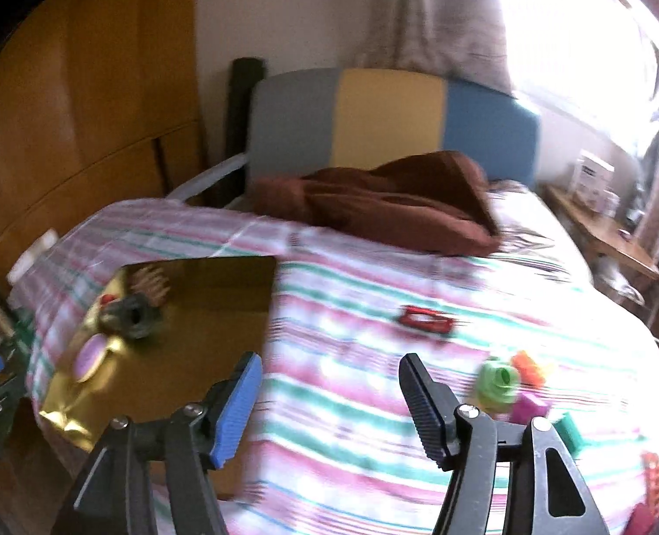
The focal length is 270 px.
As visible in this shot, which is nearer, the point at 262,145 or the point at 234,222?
the point at 234,222

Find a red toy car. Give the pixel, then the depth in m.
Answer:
[428,320], 0.309 m

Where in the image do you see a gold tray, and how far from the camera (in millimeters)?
[227, 313], 328 millimeters

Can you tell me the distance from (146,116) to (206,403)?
1.40 metres

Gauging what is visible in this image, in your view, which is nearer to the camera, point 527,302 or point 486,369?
point 486,369

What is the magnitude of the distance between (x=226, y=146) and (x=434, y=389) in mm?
1326

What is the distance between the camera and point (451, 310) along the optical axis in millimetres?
337

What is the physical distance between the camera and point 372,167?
894mm

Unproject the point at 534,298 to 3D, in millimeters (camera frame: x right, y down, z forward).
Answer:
(348, 45, 354)

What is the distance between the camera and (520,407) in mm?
206

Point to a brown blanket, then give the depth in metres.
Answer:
(384, 199), 0.485 metres

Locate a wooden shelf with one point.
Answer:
[611, 234]

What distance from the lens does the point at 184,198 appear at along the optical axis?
764mm

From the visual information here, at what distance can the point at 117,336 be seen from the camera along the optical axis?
287 millimetres

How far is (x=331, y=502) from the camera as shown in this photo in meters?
0.16

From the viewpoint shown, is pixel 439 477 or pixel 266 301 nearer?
pixel 439 477

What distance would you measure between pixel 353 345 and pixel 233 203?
0.99m

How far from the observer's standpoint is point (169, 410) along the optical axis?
0.22 meters

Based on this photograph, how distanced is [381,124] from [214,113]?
1004 millimetres

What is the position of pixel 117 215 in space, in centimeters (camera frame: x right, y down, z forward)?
(-65.5, -17.5, 63.0)

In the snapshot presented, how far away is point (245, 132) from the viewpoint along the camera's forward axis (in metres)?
1.08
